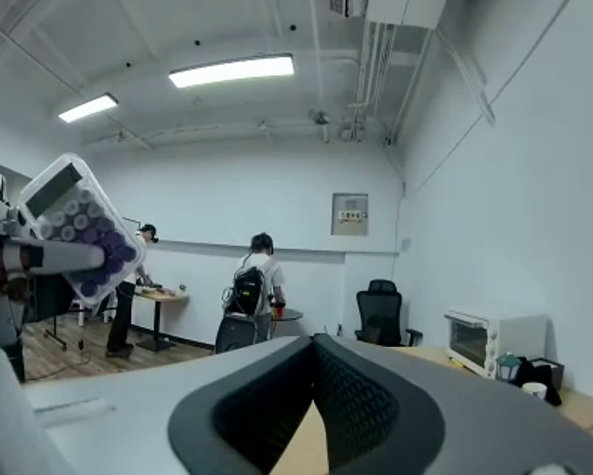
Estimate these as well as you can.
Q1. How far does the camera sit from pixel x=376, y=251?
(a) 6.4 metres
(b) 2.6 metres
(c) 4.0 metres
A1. b

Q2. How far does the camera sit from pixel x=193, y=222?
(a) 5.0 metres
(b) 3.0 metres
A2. b

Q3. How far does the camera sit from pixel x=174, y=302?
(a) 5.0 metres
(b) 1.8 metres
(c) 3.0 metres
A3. c

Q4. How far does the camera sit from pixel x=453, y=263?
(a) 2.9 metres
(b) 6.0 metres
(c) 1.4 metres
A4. c

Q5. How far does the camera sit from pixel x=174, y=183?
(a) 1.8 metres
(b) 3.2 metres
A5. b

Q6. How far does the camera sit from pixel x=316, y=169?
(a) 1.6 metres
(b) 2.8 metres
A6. b

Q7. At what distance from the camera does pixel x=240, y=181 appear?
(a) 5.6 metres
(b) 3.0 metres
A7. b

